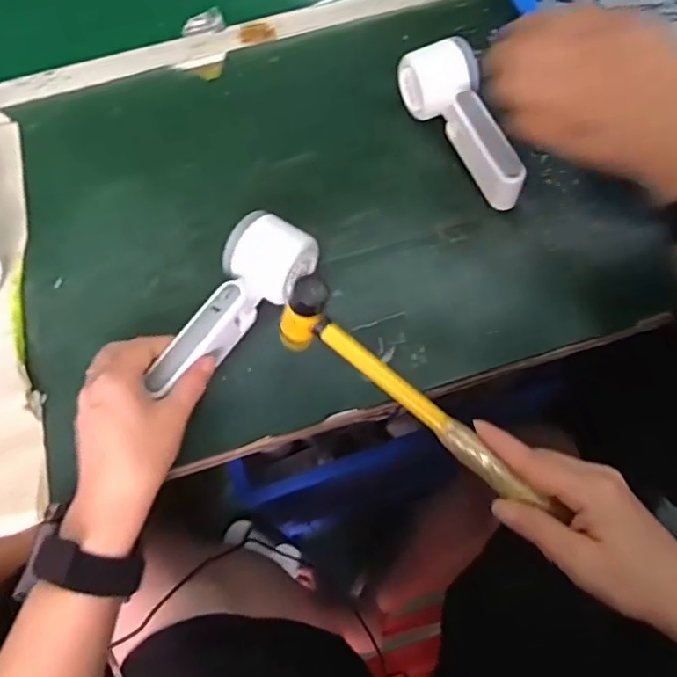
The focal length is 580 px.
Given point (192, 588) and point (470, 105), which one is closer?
point (470, 105)

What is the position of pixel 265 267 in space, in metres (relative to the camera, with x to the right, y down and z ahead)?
(-0.056, -0.054, 0.446)

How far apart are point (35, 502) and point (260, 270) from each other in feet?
0.754

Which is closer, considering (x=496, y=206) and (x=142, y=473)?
(x=142, y=473)

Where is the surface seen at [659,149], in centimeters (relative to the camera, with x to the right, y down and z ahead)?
(20.8, -12.3, 37.9)

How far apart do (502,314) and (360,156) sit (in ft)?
0.631

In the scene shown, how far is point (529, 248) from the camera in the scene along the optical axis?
480mm

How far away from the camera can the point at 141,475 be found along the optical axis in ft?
1.157

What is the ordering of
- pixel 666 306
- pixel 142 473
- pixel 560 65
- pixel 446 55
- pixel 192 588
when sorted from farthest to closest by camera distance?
pixel 192 588, pixel 446 55, pixel 666 306, pixel 560 65, pixel 142 473

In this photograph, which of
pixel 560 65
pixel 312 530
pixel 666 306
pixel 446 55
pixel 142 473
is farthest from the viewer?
pixel 312 530

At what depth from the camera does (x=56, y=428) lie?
1.434 ft

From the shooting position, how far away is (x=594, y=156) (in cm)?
41.5

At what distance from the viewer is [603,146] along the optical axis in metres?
0.408

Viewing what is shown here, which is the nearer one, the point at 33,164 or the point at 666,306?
the point at 666,306

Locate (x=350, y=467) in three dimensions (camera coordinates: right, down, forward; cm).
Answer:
(1.6, 17.4, 79.0)

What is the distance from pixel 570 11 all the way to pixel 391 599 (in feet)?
2.650

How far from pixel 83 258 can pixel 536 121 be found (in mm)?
383

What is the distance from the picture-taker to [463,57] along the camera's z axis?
0.508 meters

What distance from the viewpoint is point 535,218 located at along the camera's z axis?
0.493 meters

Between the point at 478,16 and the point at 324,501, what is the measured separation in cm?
77.9

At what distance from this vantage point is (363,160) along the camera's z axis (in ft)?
1.737

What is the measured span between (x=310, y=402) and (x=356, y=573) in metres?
0.698

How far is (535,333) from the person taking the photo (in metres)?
0.470
